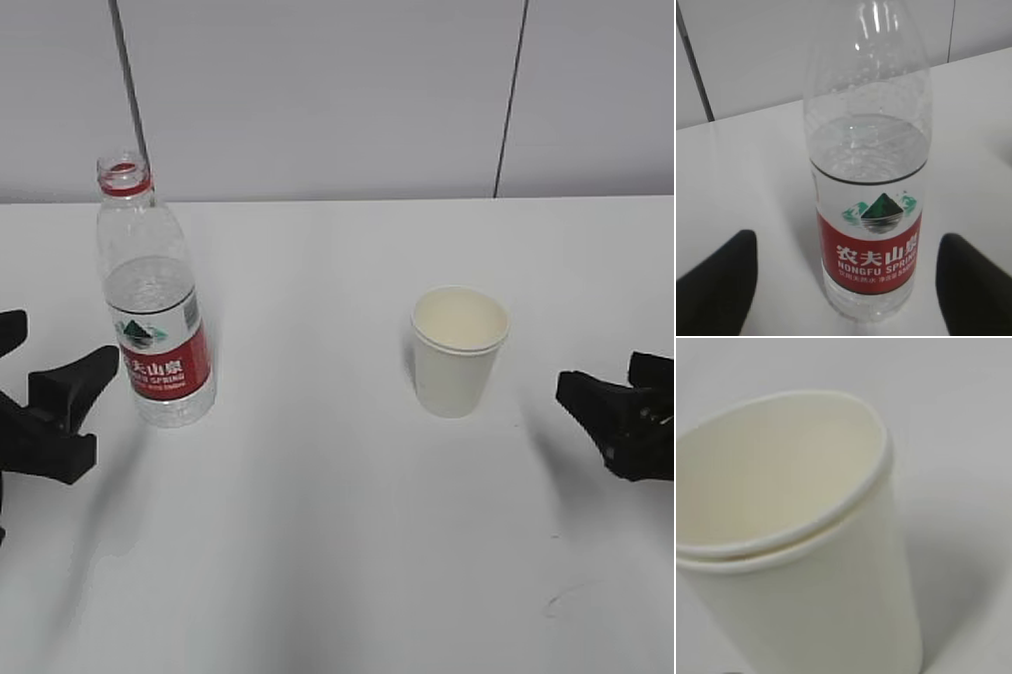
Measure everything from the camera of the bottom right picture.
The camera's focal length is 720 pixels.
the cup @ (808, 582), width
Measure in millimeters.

Close to 64 millimeters.

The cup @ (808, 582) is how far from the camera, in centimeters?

Roughly 19.0 centimeters from the viewpoint.

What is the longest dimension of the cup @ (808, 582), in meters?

It comes to about 0.106 meters.

